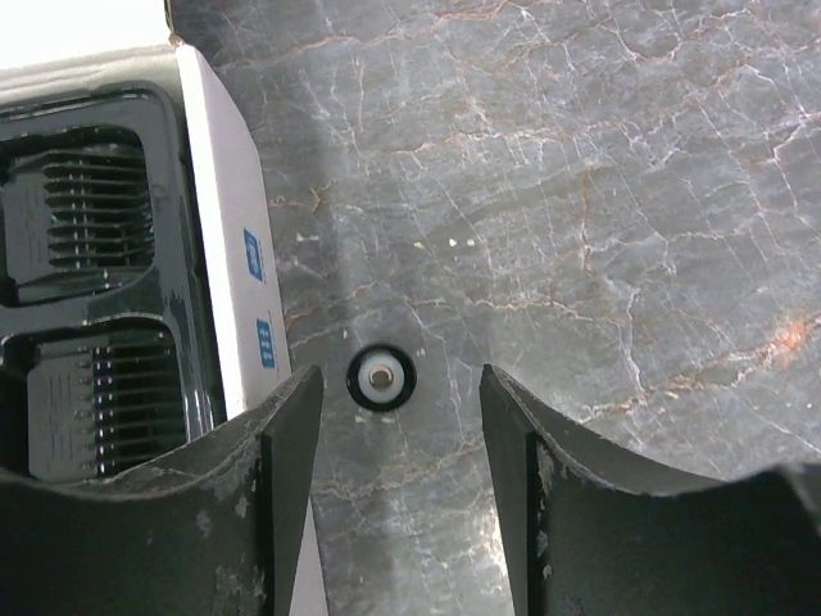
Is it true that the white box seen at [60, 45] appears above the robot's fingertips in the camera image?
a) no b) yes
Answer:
b) yes
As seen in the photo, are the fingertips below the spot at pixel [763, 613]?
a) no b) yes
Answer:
a) no
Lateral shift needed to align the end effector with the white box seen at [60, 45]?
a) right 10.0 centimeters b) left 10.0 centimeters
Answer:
b) left 10.0 centimeters
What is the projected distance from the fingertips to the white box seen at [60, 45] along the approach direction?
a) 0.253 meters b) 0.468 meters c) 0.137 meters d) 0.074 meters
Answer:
d) 0.074 meters
